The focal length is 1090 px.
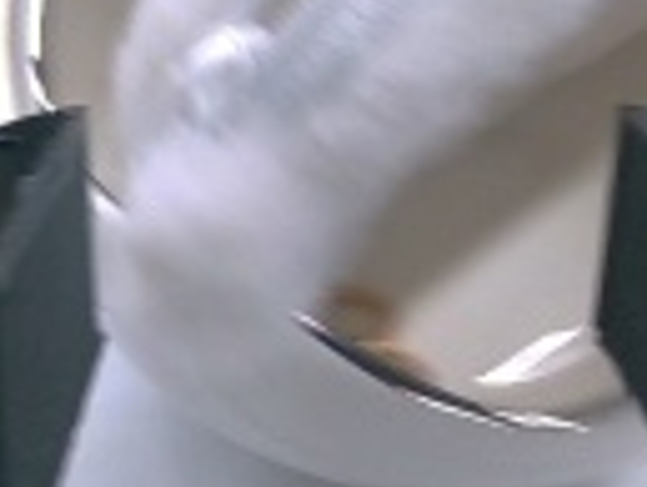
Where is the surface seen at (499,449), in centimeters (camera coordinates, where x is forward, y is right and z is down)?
(14.3, 2.2, 2.6)

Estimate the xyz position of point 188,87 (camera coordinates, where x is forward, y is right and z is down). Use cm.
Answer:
(11.1, -1.4, -1.6)

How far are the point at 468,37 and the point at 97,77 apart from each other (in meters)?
0.069

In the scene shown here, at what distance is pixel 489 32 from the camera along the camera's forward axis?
0.103 metres

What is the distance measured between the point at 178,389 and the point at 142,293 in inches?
1.30

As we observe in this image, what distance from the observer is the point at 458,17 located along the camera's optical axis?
102 millimetres

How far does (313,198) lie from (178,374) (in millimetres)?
46

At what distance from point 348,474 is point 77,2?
79 mm

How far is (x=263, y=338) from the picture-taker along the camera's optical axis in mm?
127

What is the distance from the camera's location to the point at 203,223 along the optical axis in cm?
11.4

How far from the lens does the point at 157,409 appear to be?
0.206 metres

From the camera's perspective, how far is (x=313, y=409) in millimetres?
141

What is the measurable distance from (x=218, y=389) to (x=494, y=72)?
60 mm

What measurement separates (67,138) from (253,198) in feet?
0.066

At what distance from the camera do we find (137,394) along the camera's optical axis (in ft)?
0.684

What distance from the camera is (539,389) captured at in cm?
14.1

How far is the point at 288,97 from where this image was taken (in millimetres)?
107

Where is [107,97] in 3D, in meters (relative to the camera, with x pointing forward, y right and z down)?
(0.155, -0.031, -0.021)
